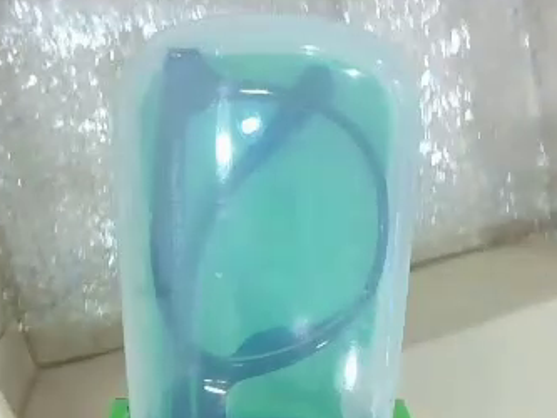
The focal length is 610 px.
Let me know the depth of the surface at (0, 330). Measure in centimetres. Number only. 29.5
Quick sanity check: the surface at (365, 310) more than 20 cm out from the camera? No
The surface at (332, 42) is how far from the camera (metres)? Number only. 0.109
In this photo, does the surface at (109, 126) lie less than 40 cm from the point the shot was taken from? Yes
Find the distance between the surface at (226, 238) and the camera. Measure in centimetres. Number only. 11.0
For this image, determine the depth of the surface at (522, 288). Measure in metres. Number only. 0.302
